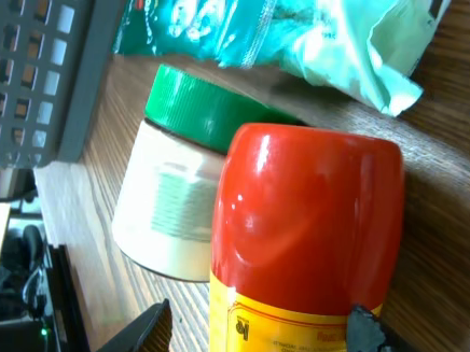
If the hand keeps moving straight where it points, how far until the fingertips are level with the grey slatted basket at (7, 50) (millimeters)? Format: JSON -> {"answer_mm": 312}
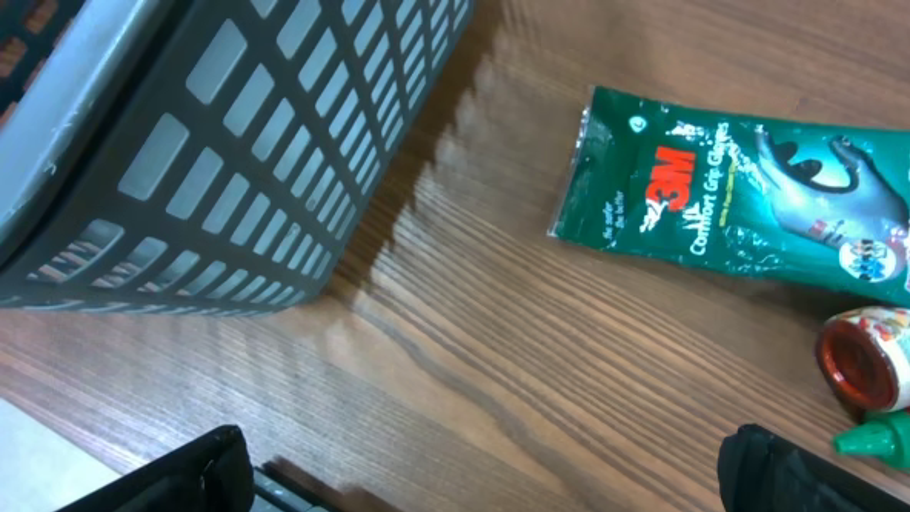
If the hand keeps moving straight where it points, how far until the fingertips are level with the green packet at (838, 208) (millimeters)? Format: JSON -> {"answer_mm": 257}
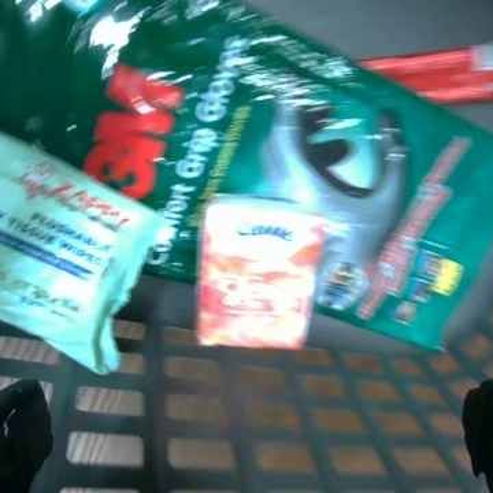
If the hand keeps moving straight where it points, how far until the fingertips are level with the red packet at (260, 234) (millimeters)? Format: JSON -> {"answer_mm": 127}
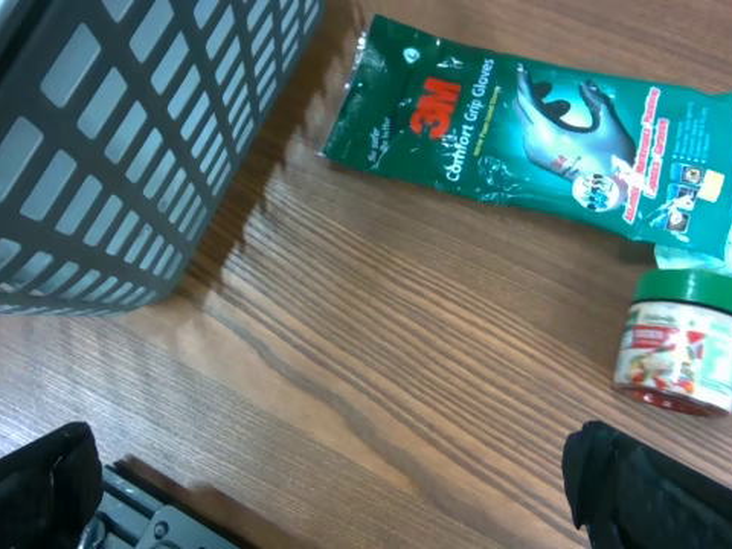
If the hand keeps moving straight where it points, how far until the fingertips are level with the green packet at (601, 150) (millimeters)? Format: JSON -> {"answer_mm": 301}
